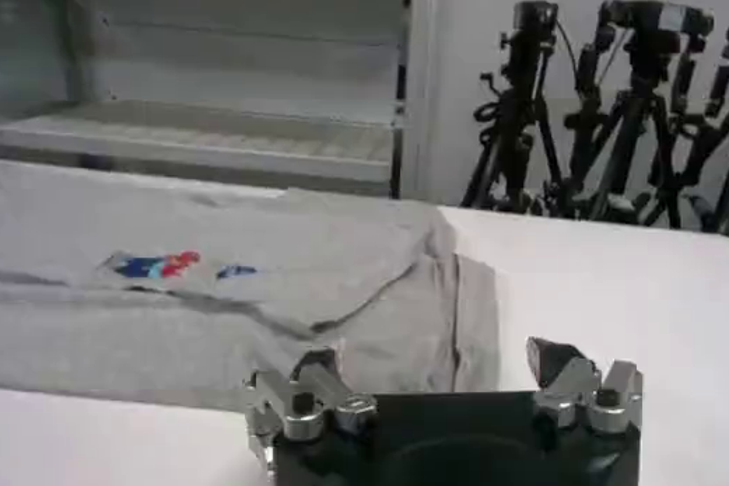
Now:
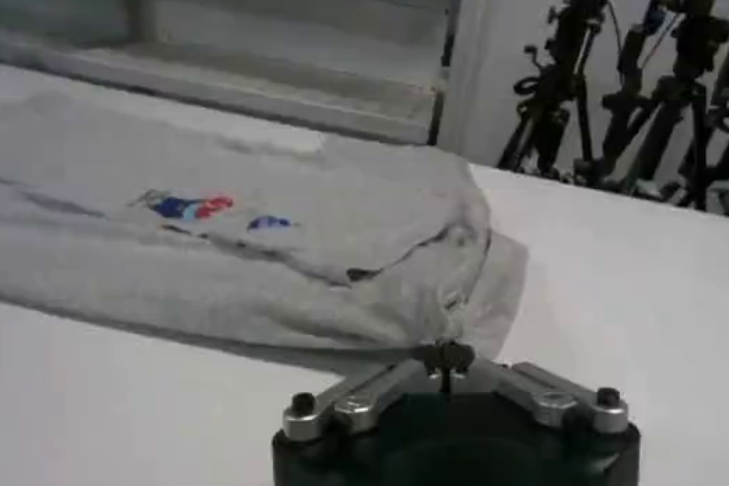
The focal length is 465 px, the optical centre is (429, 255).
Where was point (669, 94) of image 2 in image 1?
[629, 108]
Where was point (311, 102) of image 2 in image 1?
[266, 152]
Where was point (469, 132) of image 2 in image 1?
[434, 163]
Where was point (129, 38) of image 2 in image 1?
[69, 103]
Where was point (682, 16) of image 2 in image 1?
[631, 31]
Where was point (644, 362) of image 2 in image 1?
[654, 427]
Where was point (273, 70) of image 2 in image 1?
[226, 121]
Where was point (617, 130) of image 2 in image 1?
[582, 148]
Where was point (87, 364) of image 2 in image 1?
out of view
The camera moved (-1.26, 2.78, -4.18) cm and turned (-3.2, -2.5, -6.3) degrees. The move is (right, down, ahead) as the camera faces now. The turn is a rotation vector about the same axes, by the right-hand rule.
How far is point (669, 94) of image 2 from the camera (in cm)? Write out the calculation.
Same point in image 1: (629, 108)
Lens distortion: small
Corrected for the turn = (629, 108) rotated by (3.2, 2.5, 6.3) degrees = (675, 101)
Parallax in y = 101 - 94 = 7 px, too small to triangulate
Estimated depth ≈ 102.4 cm
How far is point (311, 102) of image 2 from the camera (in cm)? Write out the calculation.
Same point in image 1: (266, 152)
Lens distortion: small
Corrected for the turn = (266, 152) rotated by (3.2, 2.5, 6.3) degrees = (300, 110)
Parallax in x = 300 - 311 = -11 px
Pixels from centre = 300 - 429 = -129 px
Depth = (focal length · move right - pixels from centre · move ahead) / parallax = (465 · (-1.26) - (-129) · (-4.18)) / (-11) = (-585.9 - 539.22) / (-11) = -1125.12 / (-11) = 102.3 cm
